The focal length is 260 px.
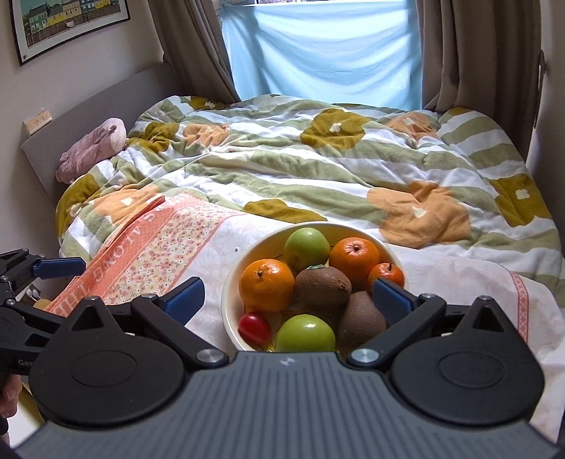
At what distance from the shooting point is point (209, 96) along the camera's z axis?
1.531 m

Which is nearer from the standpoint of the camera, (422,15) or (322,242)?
(322,242)

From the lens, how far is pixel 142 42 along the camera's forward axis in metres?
1.233

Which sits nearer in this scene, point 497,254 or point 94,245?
point 497,254

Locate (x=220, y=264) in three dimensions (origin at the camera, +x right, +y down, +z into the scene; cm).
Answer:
(-9.0, 6.6, 35.7)

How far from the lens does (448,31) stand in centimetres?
69.1

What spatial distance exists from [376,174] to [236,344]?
63.8 centimetres

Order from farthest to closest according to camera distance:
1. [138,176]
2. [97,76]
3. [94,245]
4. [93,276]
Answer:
1. [97,76]
2. [138,176]
3. [94,245]
4. [93,276]

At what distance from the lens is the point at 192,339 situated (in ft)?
0.210

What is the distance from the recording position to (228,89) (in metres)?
1.488

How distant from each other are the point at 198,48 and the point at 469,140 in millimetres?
1489

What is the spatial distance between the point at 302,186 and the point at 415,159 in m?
0.358

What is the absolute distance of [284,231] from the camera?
13.31 inches

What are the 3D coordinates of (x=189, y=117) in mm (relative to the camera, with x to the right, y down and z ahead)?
(-508, -529, 1258)

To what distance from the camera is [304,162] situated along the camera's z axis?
32.65 inches

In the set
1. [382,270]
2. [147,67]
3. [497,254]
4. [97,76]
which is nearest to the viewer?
[382,270]

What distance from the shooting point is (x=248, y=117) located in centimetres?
125.9

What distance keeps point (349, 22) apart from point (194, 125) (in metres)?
0.969

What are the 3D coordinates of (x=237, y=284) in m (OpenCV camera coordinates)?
(-0.057, 0.079, 0.297)

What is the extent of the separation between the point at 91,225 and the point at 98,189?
0.221 meters

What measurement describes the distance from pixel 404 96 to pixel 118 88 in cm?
158.7

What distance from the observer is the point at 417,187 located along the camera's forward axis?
67.0 centimetres

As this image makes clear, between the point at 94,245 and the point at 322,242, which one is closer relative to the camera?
the point at 322,242
